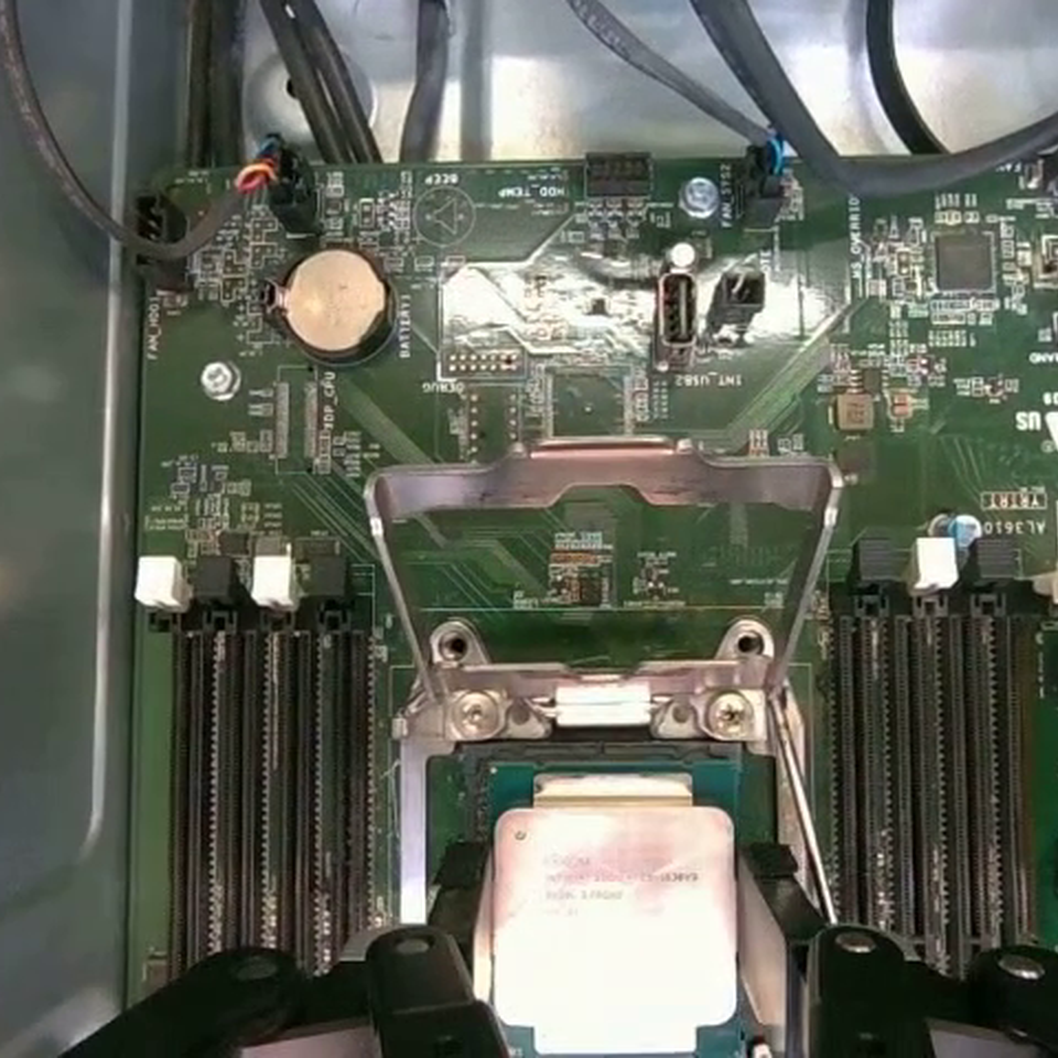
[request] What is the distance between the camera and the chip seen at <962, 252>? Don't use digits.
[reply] seven inches
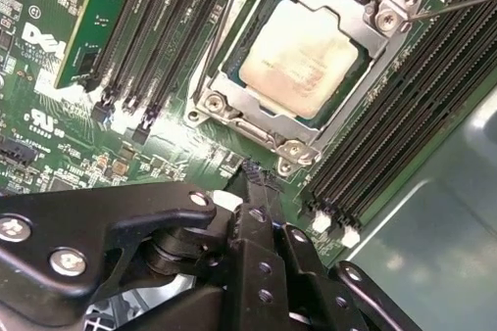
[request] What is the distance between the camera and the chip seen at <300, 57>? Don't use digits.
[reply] seven inches
